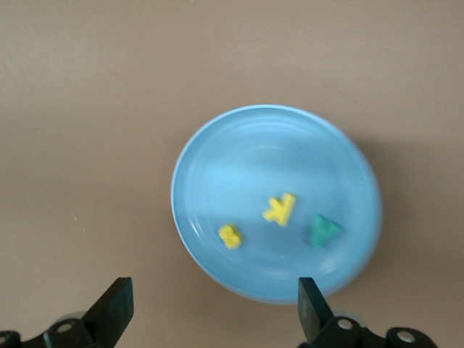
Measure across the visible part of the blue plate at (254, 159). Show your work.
Real span ≈ 19.7 cm
Opposite edges: (276, 105), (276, 301)
Span in the image = 301 − 105 = 196 px
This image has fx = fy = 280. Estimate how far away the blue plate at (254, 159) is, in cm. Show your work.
Depth = focal length × real span ÷ span in the image = 280 × 19.7 ÷ 196 = 28.1 cm
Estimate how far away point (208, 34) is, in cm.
26.7
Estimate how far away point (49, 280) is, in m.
0.417
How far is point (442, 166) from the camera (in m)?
0.241
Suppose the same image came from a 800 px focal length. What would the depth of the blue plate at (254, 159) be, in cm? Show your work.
Depth = focal length × real span ÷ span in the image = 800 × 19.7 ÷ 196 = 80.4 cm
